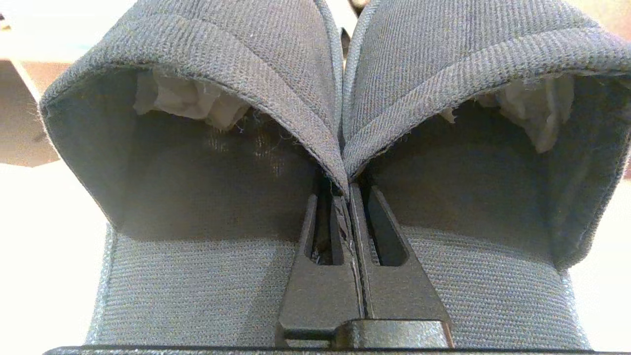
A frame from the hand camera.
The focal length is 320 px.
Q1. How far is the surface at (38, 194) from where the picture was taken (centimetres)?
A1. About 94.3 centimetres

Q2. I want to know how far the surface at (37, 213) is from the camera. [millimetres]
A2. About 912 millimetres

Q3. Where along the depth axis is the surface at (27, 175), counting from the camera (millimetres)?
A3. About 939 millimetres

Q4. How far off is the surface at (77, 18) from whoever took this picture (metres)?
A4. About 0.658 metres

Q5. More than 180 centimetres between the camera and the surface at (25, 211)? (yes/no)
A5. No

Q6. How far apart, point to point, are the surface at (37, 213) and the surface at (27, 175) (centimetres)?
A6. About 12.5 centimetres

